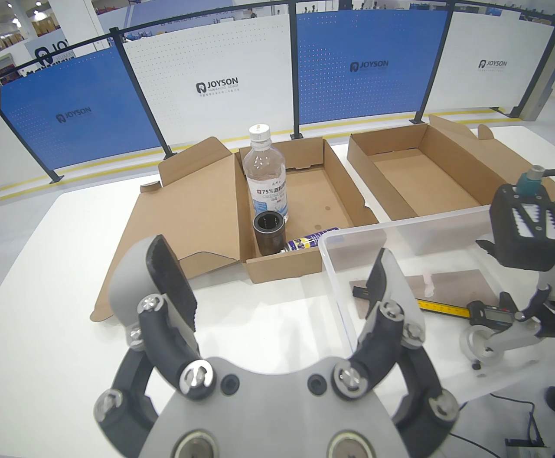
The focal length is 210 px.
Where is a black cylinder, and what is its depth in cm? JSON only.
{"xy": [269, 232], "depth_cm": 31.6}
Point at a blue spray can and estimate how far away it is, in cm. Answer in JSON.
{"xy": [308, 241], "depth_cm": 33.0}
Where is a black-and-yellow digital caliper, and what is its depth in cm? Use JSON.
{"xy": [439, 305], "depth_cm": 28.4}
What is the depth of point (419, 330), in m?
0.080
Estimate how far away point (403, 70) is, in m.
1.967
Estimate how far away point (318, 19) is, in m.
1.638
